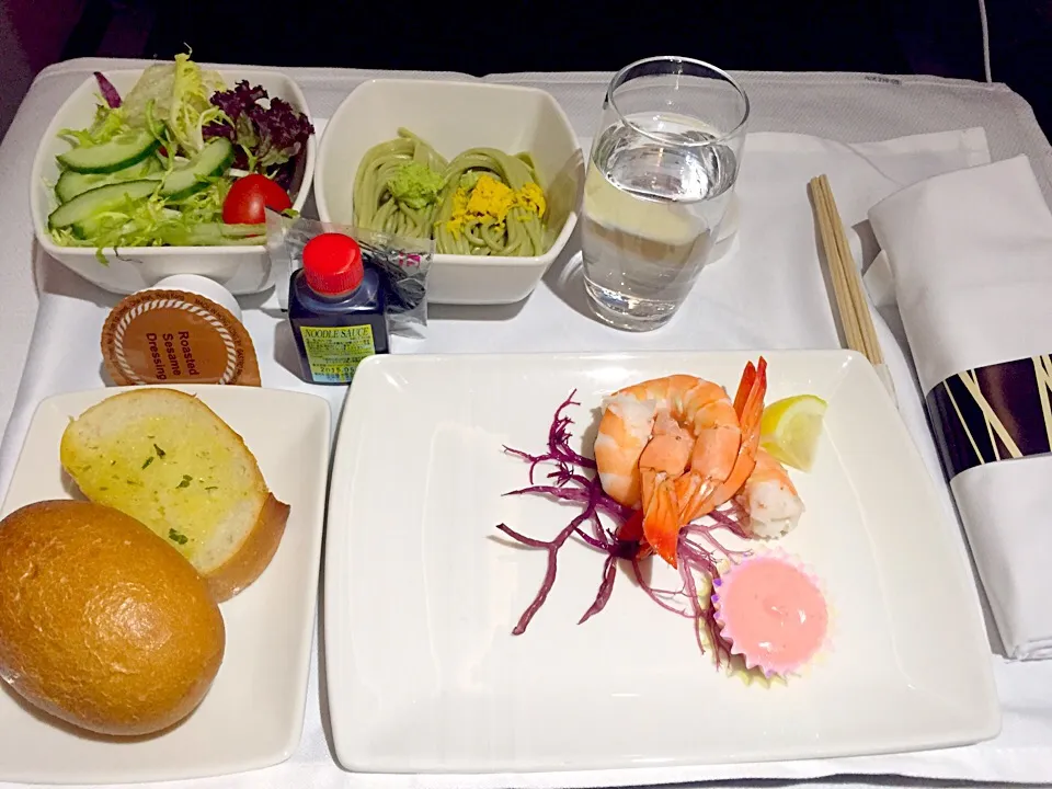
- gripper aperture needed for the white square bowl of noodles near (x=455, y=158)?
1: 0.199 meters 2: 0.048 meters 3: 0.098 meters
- 3: 0.098 meters
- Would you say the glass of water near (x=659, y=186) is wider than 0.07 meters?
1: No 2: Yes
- 1: No
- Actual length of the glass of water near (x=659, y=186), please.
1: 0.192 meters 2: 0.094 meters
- 2: 0.094 meters
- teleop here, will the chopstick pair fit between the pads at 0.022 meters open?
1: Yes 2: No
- 1: Yes
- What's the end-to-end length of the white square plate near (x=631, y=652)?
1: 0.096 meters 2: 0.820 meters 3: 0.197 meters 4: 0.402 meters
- 3: 0.197 meters
